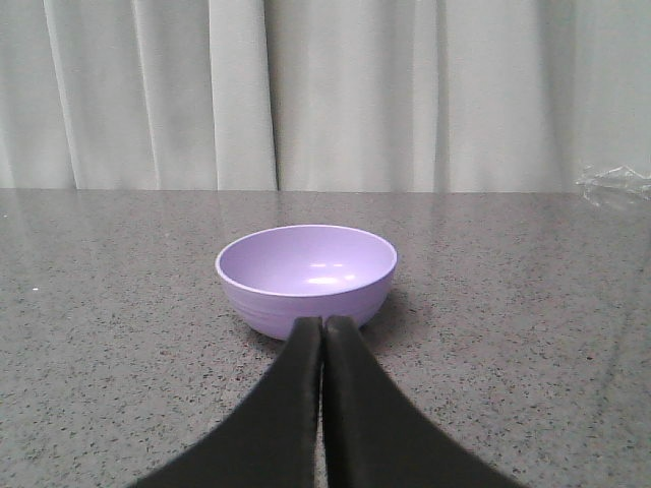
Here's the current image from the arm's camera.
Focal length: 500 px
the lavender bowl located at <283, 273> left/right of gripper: Left
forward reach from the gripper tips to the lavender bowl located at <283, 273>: 11 inches
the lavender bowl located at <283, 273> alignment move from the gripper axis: 1 inch left, 5 inches down
